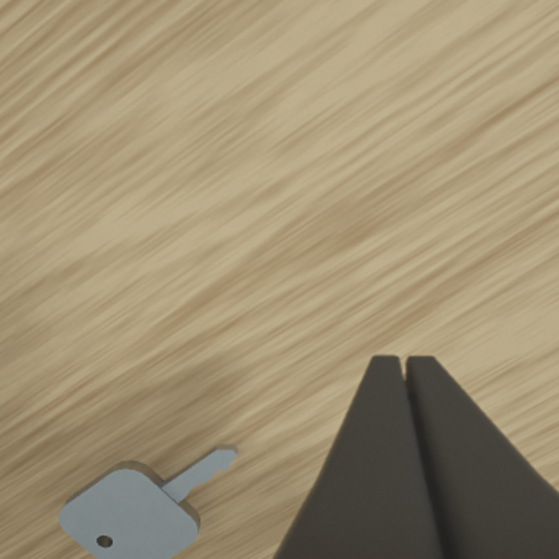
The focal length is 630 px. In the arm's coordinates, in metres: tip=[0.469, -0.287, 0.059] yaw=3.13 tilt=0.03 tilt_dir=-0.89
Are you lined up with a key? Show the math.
Key: pixel (139, 511)
Where the gripper would land: (380, 253)
Gap right in the image ≈ -0.055 m
Gap up in the image ≈ -0.067 m
Image right, in the arm's axes = (cos(yaw), sin(yaw)) = (cos(3.13), sin(3.13)) = (-1.000, 0.012)
Image up, in the arm's axes = (-sin(yaw), cos(yaw)) = (-0.012, -1.000)
Move = gap right × image right + gap up × image up = -0.055 × (-1.000, 0.012) + (-0.067) × (-0.012, -1.000) = (0.056, 0.066) m
New position = tip + move = (0.469, -0.287) + (0.056, 0.066) = (0.525, -0.221) m
Distance to move = √(0.056² + 0.066²) = 0.087 m
Lined up (within 0.02 m)? 0.087 ≥ 0.02, so no
